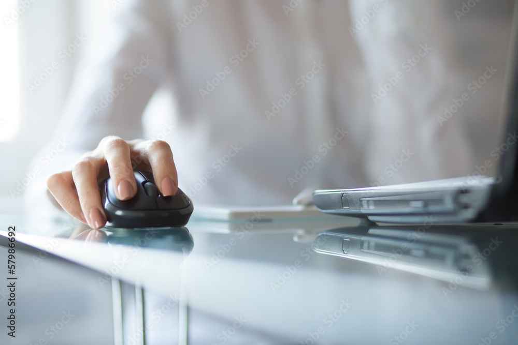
<question>In this picture, how far from the camera is the black computer mouse at pixel column 144, row 205 in inches? Number only.</question>
<answer>15.7</answer>
<question>Given the point at column 515, row 95 and the point at column 158, row 192, return the one closer to the camera.</question>
<answer>point at column 515, row 95</answer>
<question>Between the point at column 515, row 95 and the black computer mouse at pixel column 144, row 205, what's the distance in inches? Number only.</question>
<answer>10.5</answer>
<question>How far is the point at column 127, row 185 from me, looking through this camera in inches? Number only.</question>
<answer>15.9</answer>
<question>please estimate depth for the point at column 143, row 222
Answer in inches. Number only.</question>
<answer>15.7</answer>
<question>distance from the point at column 158, row 192 to the point at column 143, row 222 in inches? Number only.</question>
<answer>1.1</answer>
